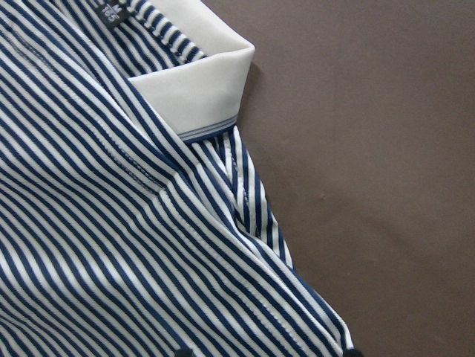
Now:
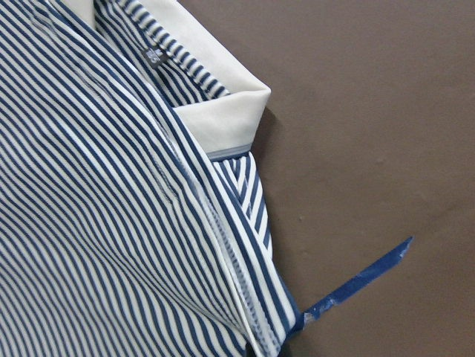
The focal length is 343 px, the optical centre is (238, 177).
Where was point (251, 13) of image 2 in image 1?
out of view
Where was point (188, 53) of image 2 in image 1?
moved
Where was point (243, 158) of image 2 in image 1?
moved
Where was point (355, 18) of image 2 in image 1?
out of view
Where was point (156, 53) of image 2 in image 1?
moved
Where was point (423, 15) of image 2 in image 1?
out of view
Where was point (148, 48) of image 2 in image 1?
moved
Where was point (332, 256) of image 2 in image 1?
out of view
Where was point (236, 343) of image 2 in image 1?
out of view
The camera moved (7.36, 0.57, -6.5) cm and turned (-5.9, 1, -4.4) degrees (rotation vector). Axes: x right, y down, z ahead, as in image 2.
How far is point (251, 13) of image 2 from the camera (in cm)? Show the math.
Match in image 1: out of view, so can't triangulate
Depth ≈ 23.8 cm
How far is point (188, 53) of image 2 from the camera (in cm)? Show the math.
Match in image 1: it moved, so can't triangulate
Depth ≈ 23.0 cm
